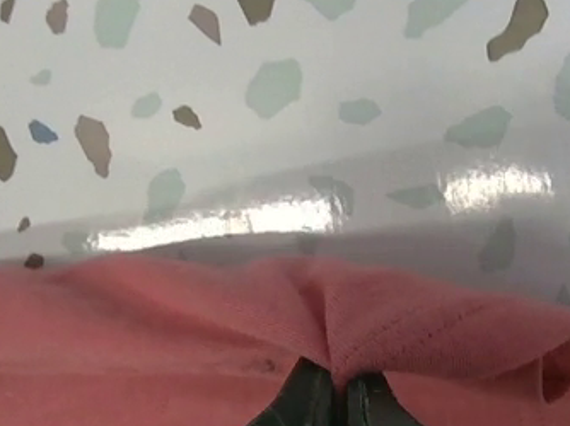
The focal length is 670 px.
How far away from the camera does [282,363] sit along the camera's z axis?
0.523ft

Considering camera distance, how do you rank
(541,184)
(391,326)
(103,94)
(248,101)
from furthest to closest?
(103,94)
(248,101)
(541,184)
(391,326)

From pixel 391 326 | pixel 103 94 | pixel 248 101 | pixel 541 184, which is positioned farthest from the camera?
pixel 103 94

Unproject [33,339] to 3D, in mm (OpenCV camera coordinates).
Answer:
(-76, 39, 208)

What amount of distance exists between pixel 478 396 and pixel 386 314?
0.111ft

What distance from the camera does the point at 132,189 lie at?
0.223 meters

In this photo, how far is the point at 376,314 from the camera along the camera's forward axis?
0.462 ft

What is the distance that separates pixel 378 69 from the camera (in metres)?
0.188

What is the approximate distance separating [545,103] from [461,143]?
0.077 ft

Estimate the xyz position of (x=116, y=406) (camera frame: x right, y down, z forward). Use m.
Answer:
(-0.050, 0.058, 0.199)

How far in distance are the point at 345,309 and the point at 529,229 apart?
0.210 ft

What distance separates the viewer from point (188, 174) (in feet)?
0.703

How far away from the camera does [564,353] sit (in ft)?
0.516

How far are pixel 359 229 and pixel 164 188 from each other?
0.214 ft

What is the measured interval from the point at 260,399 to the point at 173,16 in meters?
0.118

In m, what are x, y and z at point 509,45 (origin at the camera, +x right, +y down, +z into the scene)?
(0.058, -0.043, 0.174)

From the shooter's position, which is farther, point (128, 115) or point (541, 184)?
point (128, 115)

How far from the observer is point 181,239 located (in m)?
0.217

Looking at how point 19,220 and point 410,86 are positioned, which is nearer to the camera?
point 410,86

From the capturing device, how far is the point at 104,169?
0.743 ft

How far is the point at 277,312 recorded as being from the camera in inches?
5.95

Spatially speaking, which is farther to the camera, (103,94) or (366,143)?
(103,94)

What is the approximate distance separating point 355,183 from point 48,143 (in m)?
0.108
